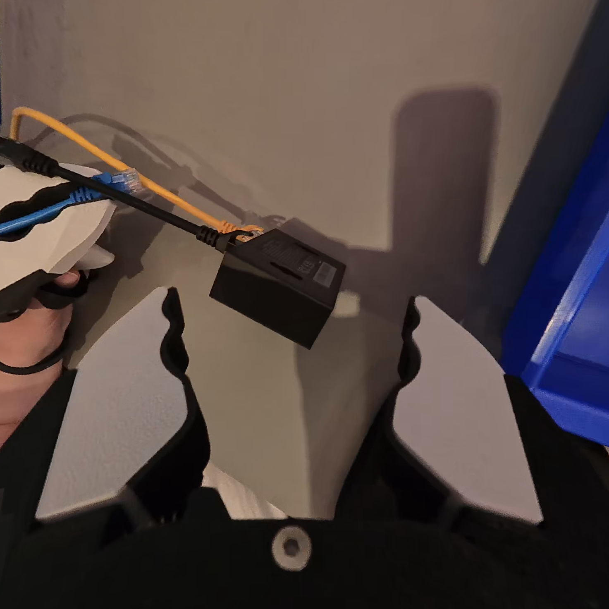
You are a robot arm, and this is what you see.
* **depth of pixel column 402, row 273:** 21 cm.
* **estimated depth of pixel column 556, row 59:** 16 cm.
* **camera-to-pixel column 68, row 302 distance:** 22 cm.
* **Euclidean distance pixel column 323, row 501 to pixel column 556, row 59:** 31 cm.
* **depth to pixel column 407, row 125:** 19 cm.
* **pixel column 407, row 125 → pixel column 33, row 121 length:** 32 cm.
